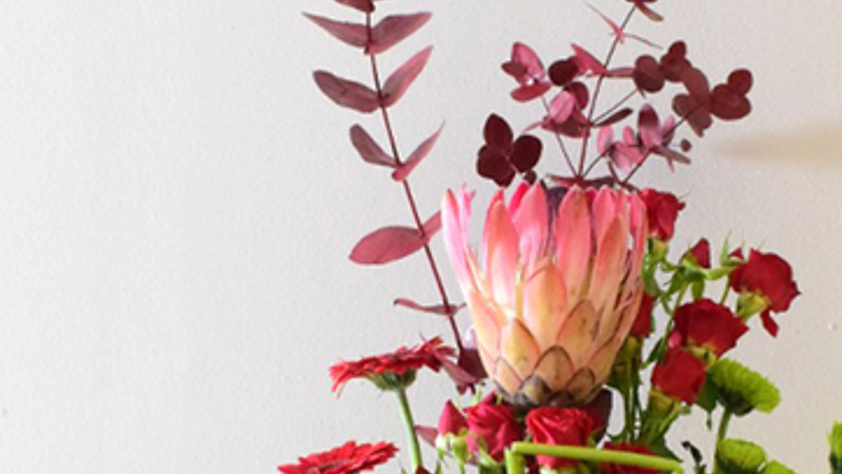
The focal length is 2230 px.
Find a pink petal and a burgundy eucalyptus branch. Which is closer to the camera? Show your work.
Pink petal: pixel (574, 241), depth ≈ 107.8 cm
Burgundy eucalyptus branch: pixel (383, 94), depth ≈ 119.2 cm
Comparison: 107.8 < 119.2
Answer: pink petal
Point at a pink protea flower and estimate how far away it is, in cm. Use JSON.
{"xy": [549, 286], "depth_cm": 107.7}
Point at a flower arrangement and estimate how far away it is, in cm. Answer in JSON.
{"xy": [558, 423], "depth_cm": 107.9}
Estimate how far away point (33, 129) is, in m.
1.37
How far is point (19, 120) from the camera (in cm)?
137.2
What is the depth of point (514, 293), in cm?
108.4
